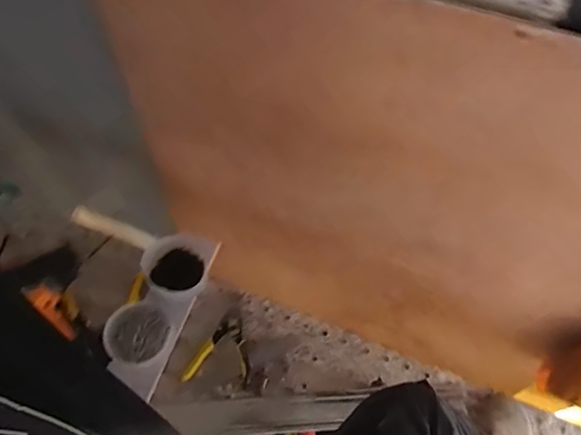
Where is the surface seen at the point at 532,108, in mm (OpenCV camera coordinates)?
(377, -170, 747)

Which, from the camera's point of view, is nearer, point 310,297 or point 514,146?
point 514,146

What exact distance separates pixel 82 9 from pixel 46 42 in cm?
6.7

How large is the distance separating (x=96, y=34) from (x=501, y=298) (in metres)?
1.051

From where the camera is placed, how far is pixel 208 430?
1.008m

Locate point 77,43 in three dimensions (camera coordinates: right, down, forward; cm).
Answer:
(-29.2, -23.8, 65.6)

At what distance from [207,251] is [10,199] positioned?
25.15 inches

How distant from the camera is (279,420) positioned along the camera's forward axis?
3.297 ft

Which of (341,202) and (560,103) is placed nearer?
(560,103)

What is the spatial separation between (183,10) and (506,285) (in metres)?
0.914

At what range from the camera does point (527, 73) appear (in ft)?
2.296

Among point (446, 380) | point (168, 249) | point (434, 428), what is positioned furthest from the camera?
point (168, 249)

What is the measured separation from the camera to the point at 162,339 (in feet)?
3.737

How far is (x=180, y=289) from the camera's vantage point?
1.157 m

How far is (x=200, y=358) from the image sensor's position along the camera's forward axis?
3.771ft

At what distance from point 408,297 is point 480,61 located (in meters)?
0.805

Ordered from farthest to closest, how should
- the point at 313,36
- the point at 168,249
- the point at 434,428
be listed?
the point at 168,249 > the point at 313,36 > the point at 434,428

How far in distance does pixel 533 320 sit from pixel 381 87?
74.8 cm

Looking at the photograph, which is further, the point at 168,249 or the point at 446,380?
the point at 168,249

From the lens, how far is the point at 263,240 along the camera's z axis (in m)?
1.461

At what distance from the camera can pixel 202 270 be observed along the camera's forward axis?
1.177 meters

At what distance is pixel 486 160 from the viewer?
0.858 metres

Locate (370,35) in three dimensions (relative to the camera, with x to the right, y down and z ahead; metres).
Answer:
(0.125, -0.284, 0.747)
